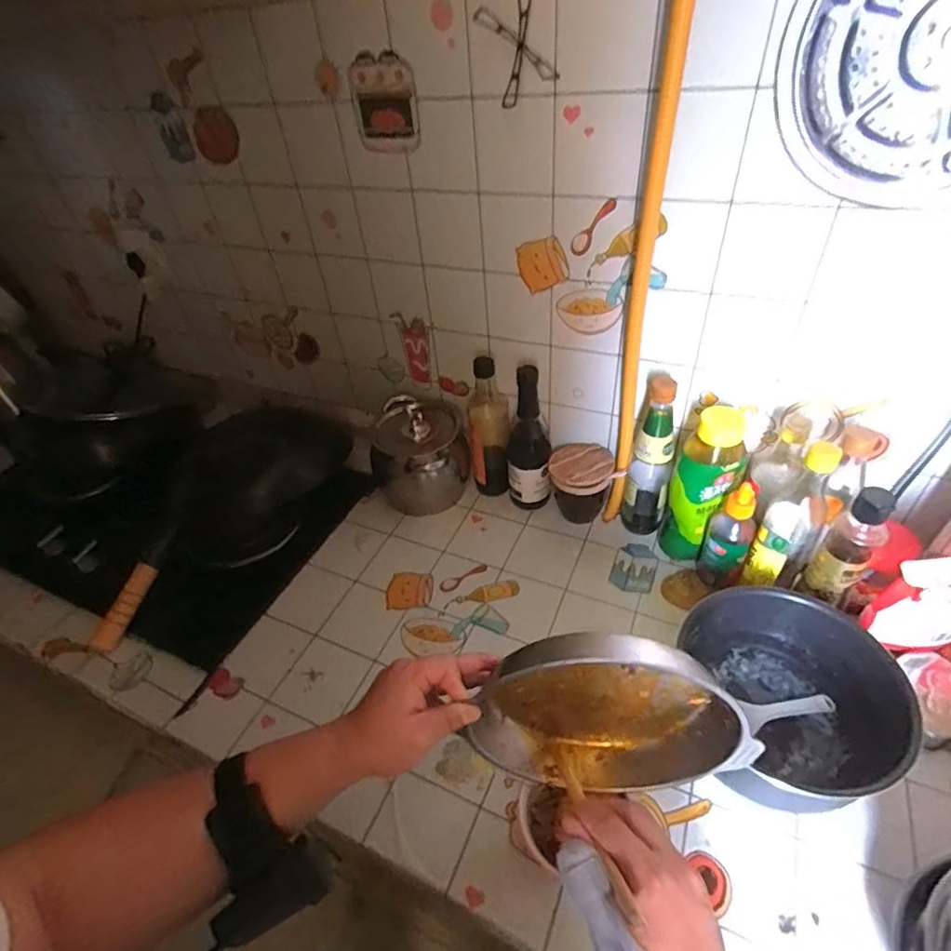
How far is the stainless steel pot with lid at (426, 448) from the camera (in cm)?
87.8
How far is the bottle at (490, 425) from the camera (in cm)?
84.8
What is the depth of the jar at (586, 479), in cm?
83.3
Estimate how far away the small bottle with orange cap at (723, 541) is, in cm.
69.1
